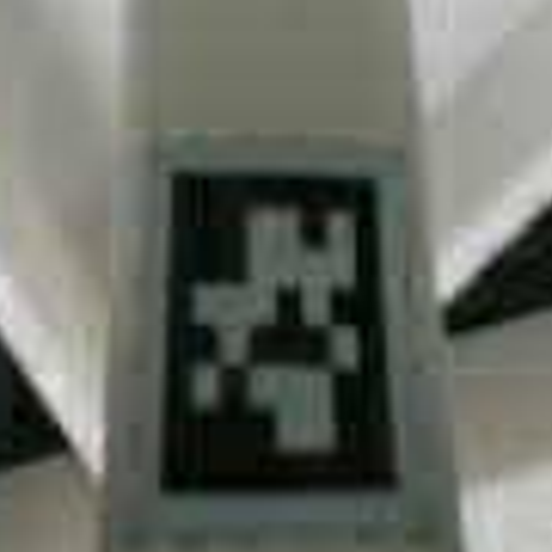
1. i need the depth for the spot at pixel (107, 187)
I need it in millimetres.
208 millimetres
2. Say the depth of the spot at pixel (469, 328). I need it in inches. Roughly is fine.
10 inches
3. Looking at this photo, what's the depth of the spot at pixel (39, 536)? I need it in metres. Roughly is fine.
0.24 metres
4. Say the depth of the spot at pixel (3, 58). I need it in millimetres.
198 millimetres
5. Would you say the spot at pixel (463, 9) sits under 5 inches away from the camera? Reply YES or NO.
NO
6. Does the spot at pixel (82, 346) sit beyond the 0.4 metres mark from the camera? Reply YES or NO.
NO
